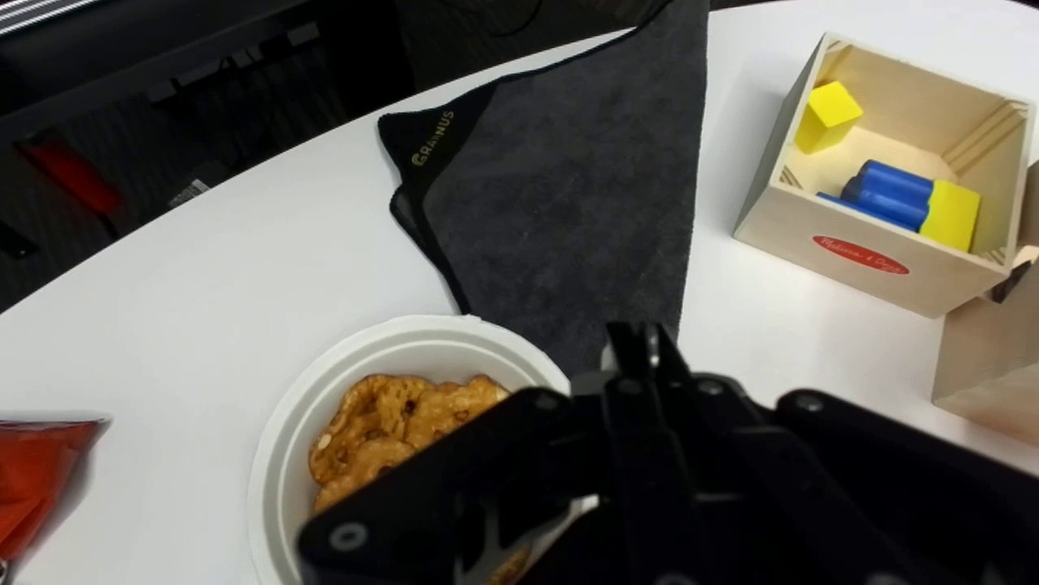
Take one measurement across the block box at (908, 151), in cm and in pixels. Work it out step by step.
Physical size: about 14.4 cm
Edges: (858, 288), (938, 73)
Apparent size = sqrt((938 - 858)^2 + (288 - 73)^2) = 229 px
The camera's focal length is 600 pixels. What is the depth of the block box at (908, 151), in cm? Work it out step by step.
Distance = focal length * physical size / apparent size = 600 * 14.4 / 229 = 37.7 cm
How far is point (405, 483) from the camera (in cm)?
9.6
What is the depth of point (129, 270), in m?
0.365
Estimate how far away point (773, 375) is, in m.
0.348
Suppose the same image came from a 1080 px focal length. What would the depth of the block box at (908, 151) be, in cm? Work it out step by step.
Distance = focal length * physical size / apparent size = 1080 * 14.4 / 229 = 67.9 cm
